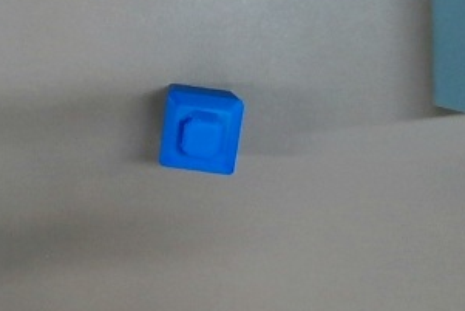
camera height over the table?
About 42.0 centimetres.
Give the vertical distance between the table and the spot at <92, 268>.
About 0.0 centimetres.
